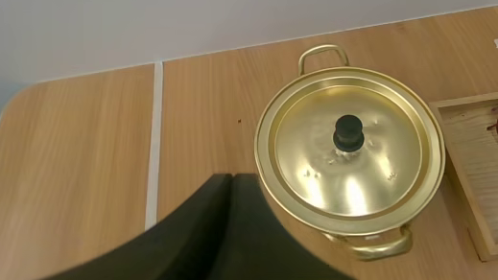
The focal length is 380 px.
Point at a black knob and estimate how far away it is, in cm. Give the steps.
Position in the image: (347, 134)
Edge pixels: (334, 133), (363, 133)
Span in pixels = 363 - 334 = 29 px
Physical span ≈ 2.5 cm
Distance = focal length · physical span / span in pixels = 380 · 2.5 / 29 = 32.8 cm
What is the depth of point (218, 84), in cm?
49.1
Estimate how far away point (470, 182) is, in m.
0.37
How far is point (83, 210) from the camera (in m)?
0.41
